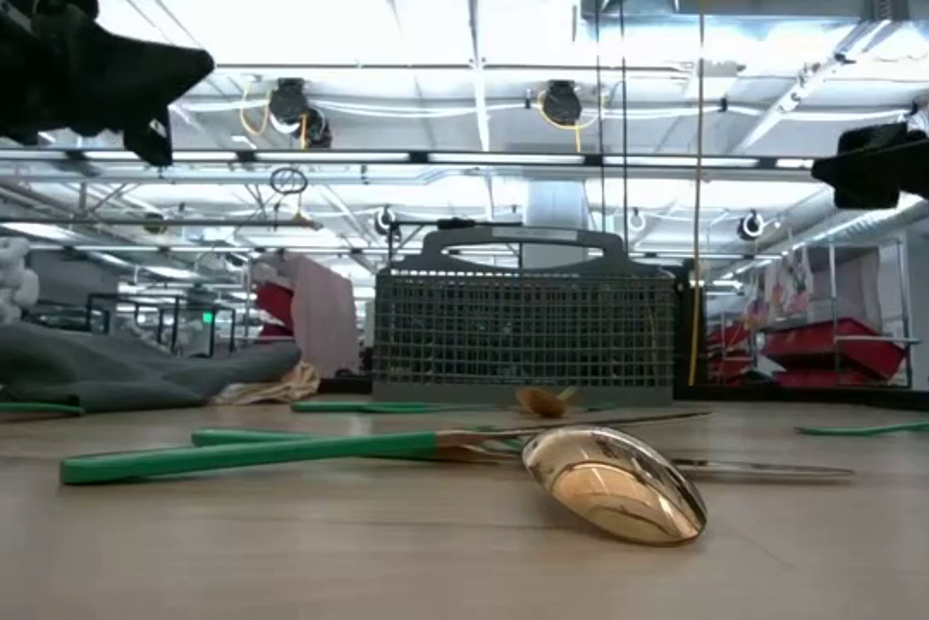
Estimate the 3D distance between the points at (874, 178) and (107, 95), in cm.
47.8
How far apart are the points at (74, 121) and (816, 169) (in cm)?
49.7
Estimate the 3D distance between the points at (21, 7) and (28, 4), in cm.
0.5
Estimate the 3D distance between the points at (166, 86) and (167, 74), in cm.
1.5
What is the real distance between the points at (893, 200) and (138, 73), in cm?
51.1
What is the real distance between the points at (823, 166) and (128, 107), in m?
0.469
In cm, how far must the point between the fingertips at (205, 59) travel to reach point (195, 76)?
1.4
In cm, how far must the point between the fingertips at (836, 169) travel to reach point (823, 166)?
1.7
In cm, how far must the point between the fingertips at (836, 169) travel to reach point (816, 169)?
1.7
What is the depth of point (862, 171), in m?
0.330
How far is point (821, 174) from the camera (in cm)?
36.6
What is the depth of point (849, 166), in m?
0.368
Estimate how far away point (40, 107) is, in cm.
35.9
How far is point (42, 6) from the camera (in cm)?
37.1
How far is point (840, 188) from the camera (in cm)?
37.1
